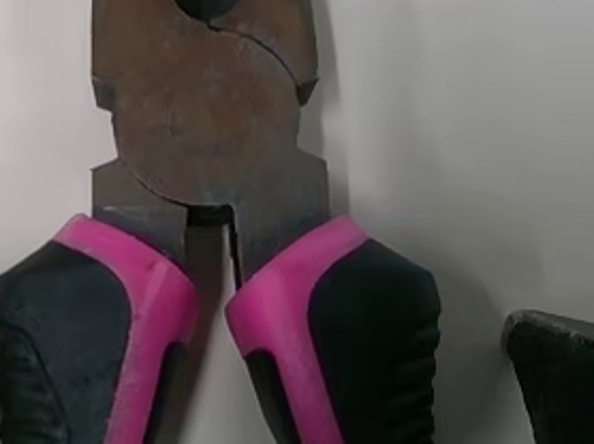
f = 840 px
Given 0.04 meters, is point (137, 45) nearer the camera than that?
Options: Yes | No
No
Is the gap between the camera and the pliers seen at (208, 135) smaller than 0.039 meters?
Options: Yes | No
No
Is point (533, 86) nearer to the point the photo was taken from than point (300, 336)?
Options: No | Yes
No
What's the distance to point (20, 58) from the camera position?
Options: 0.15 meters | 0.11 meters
0.11 meters
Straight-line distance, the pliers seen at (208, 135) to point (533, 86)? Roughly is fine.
0.05 meters.
